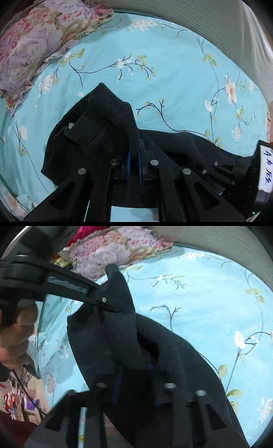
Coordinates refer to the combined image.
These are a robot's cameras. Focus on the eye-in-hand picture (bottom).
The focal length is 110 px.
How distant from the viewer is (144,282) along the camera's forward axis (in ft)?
0.772

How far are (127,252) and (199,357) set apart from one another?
1.292ft

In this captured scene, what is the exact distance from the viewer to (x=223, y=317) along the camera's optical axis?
133 millimetres

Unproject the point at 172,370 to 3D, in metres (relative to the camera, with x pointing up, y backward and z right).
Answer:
(-0.030, -0.097, 0.036)

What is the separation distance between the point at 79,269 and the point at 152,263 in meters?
0.289

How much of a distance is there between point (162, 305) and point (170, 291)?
0.047 metres

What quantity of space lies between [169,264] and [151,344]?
26.9cm

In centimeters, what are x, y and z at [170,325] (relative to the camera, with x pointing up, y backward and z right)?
(2.1, -16.1, 5.6)

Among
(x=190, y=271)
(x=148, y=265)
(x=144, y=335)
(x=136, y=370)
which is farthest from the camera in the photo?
(x=148, y=265)

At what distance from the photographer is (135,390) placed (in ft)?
0.333

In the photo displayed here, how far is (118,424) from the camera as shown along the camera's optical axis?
8.5cm

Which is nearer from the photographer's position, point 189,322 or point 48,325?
point 189,322

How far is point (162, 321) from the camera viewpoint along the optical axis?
0.169 m

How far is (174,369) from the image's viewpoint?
9.7 cm

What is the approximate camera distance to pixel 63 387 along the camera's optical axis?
0.171 m

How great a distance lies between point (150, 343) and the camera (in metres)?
0.127

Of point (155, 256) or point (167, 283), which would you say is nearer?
point (167, 283)
